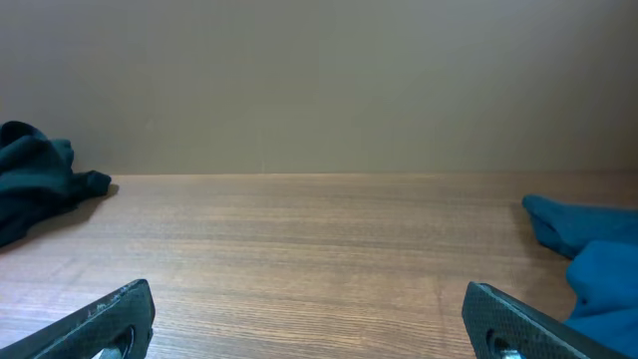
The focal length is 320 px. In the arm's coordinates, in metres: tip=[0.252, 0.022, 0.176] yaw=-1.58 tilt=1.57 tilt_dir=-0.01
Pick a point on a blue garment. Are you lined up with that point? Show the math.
Blue garment: at (588, 232)
Where the gripper would land if it went straight down: below the image
Error right in the image ≈ 0.277 m
Error up in the image ≈ 0.212 m
Image right, in the arm's axes = (cos(yaw), sin(yaw)) = (cos(-1.58), sin(-1.58)) = (-0.009, -1.000)
Image up, in the arm's axes = (-sin(yaw), cos(yaw)) = (1.000, -0.009)
Move = error right * image right + error up * image up = 0.277 * (-0.009, -1.000) + 0.212 * (1.000, -0.009) = (0.210, -0.279) m
Target = tip + move = (0.252, 0.022) + (0.210, -0.279) = (0.462, -0.257) m
Distance to move = sqrt(0.210^2 + (-0.279)^2) = 0.349 m
Lined up (within 0.02 m)? 0.349 >= 0.02, so no
